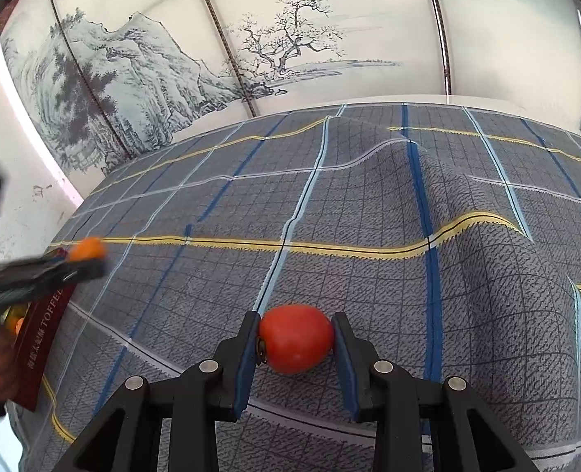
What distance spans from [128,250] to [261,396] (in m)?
0.242

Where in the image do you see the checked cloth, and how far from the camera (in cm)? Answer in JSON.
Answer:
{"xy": [376, 204], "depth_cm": 18.5}

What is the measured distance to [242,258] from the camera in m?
0.188

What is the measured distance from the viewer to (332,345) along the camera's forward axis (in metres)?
0.102

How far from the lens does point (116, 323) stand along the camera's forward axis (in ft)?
0.582

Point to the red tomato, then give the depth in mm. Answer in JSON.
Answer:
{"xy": [296, 338], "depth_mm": 94}

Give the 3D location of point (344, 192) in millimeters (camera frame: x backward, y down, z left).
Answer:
(-210, -37, -45)

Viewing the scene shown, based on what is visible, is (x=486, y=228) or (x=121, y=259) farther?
(x=121, y=259)

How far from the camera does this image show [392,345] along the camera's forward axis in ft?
0.365

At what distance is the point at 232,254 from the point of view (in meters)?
0.195

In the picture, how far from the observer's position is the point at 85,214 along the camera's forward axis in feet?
1.572

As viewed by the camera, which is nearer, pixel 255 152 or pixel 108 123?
pixel 255 152

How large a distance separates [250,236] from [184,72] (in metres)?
0.610

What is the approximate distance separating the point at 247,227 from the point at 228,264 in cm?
3.9

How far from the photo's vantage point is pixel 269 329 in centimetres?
9.9

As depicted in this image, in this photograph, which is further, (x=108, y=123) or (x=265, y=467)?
(x=108, y=123)

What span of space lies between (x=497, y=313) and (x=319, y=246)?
121mm

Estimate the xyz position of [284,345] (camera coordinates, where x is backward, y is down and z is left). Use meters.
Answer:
(-0.093, 0.043, 0.002)

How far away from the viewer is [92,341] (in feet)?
0.556
